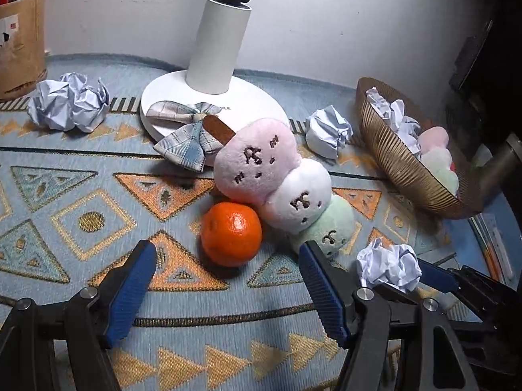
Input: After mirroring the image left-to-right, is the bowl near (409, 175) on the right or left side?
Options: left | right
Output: left
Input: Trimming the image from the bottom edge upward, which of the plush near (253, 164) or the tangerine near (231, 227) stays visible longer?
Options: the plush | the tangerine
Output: the plush
